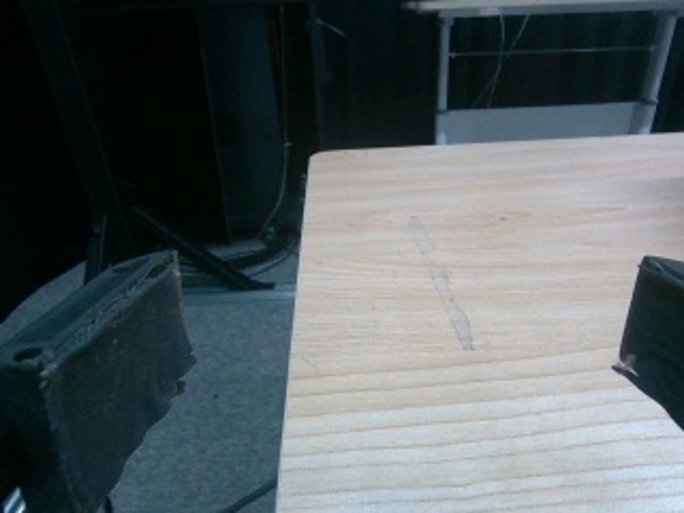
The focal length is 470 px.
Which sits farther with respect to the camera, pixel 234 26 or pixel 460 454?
pixel 234 26

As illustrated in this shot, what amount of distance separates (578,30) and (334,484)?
1407 millimetres

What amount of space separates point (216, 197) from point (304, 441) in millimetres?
1230

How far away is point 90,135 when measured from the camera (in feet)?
2.596

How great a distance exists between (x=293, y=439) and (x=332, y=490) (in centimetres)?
2.6

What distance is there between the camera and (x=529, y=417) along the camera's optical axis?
17.4cm

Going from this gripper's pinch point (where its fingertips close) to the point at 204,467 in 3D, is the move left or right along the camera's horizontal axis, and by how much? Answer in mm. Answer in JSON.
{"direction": "left", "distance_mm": 240}

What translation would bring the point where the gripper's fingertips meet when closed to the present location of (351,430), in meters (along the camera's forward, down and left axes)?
(0.063, 0.059, 0.011)

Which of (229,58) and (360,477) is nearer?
(360,477)

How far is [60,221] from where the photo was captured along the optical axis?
1.133 metres

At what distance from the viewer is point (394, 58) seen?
125.0 centimetres

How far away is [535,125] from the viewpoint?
1217mm

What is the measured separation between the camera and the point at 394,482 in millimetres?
156

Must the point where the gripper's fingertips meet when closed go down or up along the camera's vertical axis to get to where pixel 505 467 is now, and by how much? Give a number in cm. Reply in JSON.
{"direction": "down", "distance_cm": 6.5}

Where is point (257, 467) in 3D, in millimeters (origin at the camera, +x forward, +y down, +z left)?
(771, 348, 139)

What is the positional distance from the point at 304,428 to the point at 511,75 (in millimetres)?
1320

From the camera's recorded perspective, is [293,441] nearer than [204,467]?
Yes

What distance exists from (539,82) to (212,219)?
3.304ft

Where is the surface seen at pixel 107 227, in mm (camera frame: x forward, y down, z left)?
(845, -51, 418)

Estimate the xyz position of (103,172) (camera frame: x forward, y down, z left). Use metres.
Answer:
(0.819, -0.146, 0.412)

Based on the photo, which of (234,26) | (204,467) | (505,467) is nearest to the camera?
(505,467)

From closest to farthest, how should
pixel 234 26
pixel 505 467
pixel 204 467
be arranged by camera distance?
pixel 505 467
pixel 204 467
pixel 234 26

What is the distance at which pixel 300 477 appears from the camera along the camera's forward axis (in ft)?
0.522

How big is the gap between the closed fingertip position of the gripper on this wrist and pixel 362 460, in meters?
0.083

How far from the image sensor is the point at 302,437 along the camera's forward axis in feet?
0.570

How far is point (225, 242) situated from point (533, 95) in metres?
0.988

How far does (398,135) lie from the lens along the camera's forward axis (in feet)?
4.426
